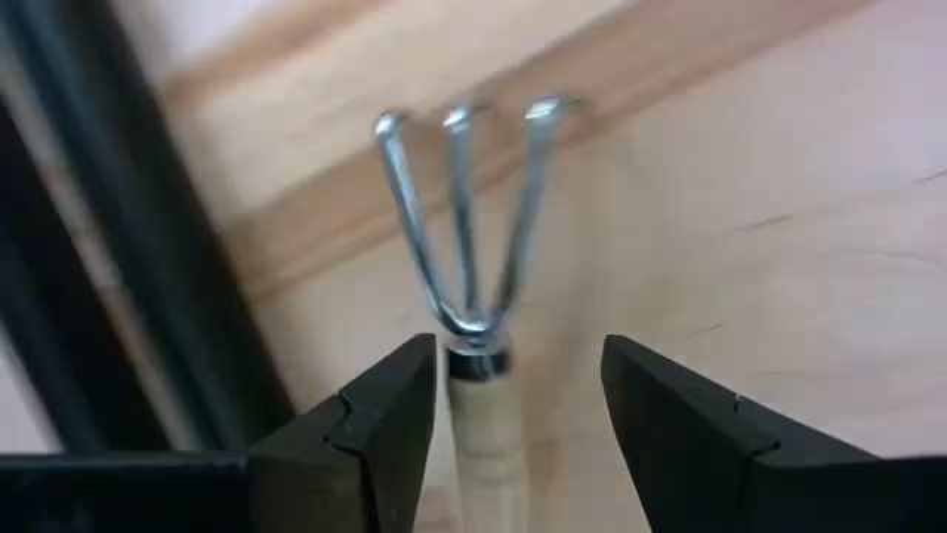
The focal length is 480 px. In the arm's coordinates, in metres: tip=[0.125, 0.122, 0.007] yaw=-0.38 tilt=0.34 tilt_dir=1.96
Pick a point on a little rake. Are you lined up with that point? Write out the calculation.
Little rake: at (471, 296)
Spot straight below the gripper: (538, 325)
Offset right in the picture ≈ -0.019 m
Offset up in the picture ≈ 0.009 m
Picture right, in the arm's axes = (cos(yaw), sin(yaw)) = (cos(-0.38), sin(-0.38)) = (0.929, -0.371)
Picture up, in the arm's axes = (-sin(yaw), cos(yaw)) = (0.371, 0.929)
Move = offset right * picture right + offset up * picture up = -0.019 * (0.929, -0.371) + 0.009 * (0.371, 0.929) = (-0.014, 0.015) m
Target = tip + move = (0.125, 0.122) + (-0.014, 0.015) = (0.111, 0.137) m
Length of the move = sqrt((-0.014)^2 + 0.015^2) = 0.021 m
Lined up (within 0.02 m)? 0.021 >= 0.02, so no
